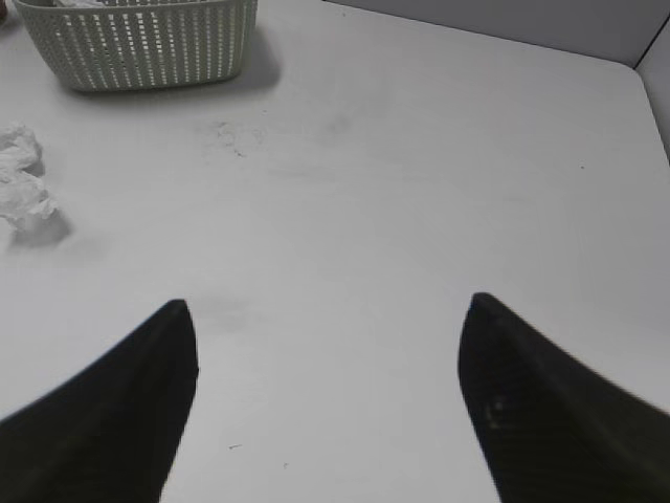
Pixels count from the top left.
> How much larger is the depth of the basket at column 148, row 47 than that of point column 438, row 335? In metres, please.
about 0.082 m
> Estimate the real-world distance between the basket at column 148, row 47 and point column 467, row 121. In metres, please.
about 0.307 m
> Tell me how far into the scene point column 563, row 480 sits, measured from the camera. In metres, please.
about 0.076 m
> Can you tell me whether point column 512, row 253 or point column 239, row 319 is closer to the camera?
point column 239, row 319
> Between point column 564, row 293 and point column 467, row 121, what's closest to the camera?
point column 564, row 293
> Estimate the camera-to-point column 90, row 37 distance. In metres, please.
about 0.427 m
